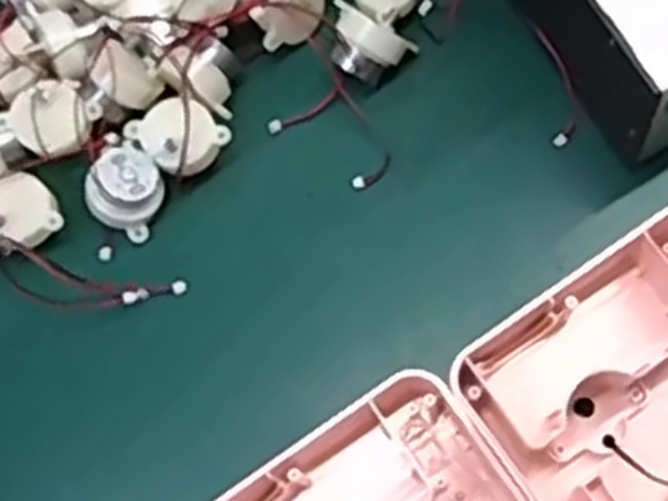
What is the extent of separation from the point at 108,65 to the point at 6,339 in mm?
125

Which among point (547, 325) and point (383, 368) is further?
point (383, 368)

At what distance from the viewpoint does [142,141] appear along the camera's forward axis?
0.455 meters

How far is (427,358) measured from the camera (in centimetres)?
45.7

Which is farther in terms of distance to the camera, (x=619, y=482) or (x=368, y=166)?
(x=368, y=166)

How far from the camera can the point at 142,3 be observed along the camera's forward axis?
46.9cm

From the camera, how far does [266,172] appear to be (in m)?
0.466

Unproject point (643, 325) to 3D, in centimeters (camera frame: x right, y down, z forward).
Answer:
(13.2, 3.2, 41.5)

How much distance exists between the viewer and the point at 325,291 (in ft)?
1.507

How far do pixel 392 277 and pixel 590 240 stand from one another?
3.62 inches

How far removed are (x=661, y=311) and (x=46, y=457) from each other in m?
0.268

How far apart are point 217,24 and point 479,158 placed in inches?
5.09

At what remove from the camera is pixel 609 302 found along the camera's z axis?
0.421 m

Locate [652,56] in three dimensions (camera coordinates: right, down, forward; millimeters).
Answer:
(121, -74, 372)

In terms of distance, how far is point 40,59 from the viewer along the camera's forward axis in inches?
18.60

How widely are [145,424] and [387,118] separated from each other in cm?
17.3

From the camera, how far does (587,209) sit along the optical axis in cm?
44.7

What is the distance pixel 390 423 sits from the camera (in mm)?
424

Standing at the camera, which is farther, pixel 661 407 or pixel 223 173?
pixel 223 173

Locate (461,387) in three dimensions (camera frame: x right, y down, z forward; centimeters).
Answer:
(4.9, 5.3, 38.4)

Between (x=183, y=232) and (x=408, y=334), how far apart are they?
110mm
